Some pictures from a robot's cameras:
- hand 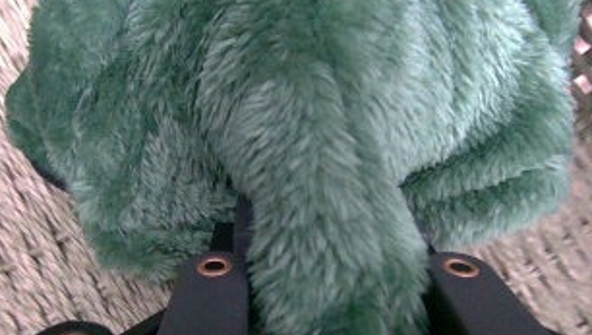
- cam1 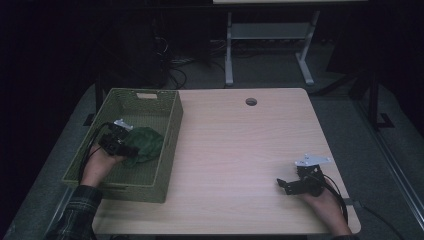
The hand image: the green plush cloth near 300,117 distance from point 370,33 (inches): 0.9
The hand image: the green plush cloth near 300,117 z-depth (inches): 3.0
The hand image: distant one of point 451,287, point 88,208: point 88,208
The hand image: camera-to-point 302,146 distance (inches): 3.0
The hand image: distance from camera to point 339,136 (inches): 3.0
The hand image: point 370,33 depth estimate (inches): 3.2
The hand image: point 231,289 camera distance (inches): 2.7
